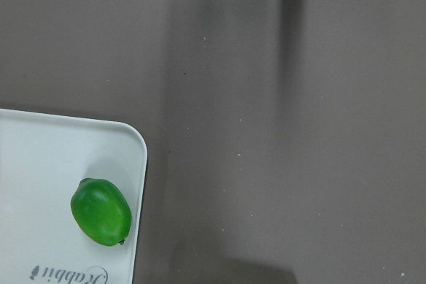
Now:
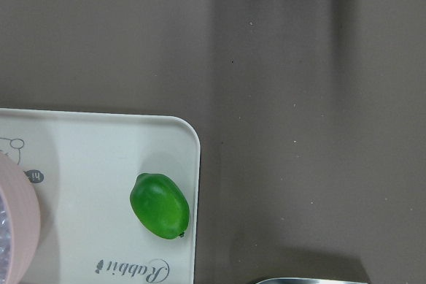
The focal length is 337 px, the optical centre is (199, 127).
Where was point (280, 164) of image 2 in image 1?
[224, 176]
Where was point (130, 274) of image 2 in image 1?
[67, 282]
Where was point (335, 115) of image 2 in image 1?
[278, 132]
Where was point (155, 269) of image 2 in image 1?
[93, 276]
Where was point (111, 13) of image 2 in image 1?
[68, 14]
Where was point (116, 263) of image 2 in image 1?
[52, 269]
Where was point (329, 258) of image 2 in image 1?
[264, 270]
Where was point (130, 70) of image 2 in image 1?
[82, 73]
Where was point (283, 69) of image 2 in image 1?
[232, 85]
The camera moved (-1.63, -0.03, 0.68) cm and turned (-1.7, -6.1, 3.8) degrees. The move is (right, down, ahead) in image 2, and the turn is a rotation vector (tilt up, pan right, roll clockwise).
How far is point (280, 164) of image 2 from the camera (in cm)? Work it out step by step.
In image 1: (224, 176)
Lens distortion: small
Corrected for the turn = (224, 176) rotated by (1.7, 6.1, -3.8) degrees = (263, 163)
Parallax in x = 263 - 280 = -17 px
Pixels from centre = 263 - 199 = 64 px
Depth = (focal length · move right - pixels from centre · move ahead) / parallax = (337 · (-1.63) - 64 · 0.68) / (-17) = (-549.31 - 43.52) / (-17) = -592.83 / (-17) = 34.9 cm
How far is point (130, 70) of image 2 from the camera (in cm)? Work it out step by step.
In image 1: (82, 73)
Lens distortion: small
Corrected for the turn = (82, 73) rotated by (1.7, 6.1, -3.8) degrees = (117, 71)
Parallax in x = 117 - 130 = -13 px
Pixels from centre = 117 - 199 = -82 px
Depth = (focal length · move right - pixels from centre · move ahead) / parallax = (337 · (-1.63) - (-82) · 0.68) / (-13) = (-549.31 - (-55.76)) / (-13) = -493.55 / (-13) = 38.0 cm
